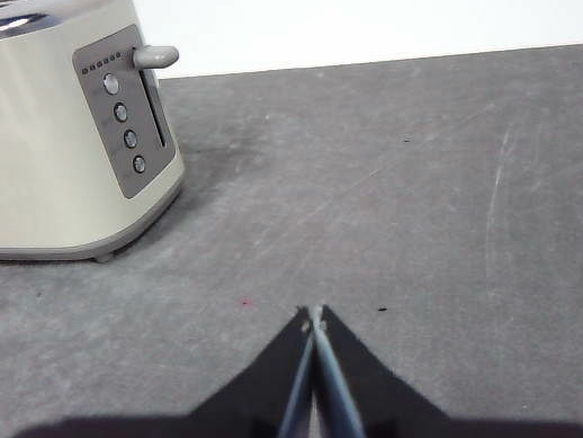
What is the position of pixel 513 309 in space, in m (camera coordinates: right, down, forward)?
(0.128, 0.052, 0.288)

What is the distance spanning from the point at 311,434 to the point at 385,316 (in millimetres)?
86

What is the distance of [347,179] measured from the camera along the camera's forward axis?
0.453m

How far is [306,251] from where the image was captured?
1.214 ft

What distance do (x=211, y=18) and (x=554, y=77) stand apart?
0.477 m

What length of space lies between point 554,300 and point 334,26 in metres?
0.547

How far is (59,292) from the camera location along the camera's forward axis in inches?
14.85

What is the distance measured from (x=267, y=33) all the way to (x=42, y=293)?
515 millimetres

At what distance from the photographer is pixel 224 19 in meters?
0.754

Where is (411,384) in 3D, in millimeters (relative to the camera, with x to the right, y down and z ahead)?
(61, 85, 257)

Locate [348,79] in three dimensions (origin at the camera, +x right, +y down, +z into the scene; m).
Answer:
(0.078, -0.192, 0.697)

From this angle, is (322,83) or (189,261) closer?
(189,261)

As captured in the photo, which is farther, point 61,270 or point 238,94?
point 238,94

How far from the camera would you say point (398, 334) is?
0.941 feet

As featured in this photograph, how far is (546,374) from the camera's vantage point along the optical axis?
0.813 ft

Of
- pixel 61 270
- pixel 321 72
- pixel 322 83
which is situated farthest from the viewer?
pixel 321 72

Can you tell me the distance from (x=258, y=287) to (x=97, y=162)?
14.2 centimetres

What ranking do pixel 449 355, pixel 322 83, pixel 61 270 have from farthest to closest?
pixel 322 83, pixel 61 270, pixel 449 355

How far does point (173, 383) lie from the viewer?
0.937ft

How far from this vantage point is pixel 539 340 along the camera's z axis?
0.873 feet

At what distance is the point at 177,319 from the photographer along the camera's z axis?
331 millimetres

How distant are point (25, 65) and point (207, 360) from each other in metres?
0.207

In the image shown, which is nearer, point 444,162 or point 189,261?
point 189,261
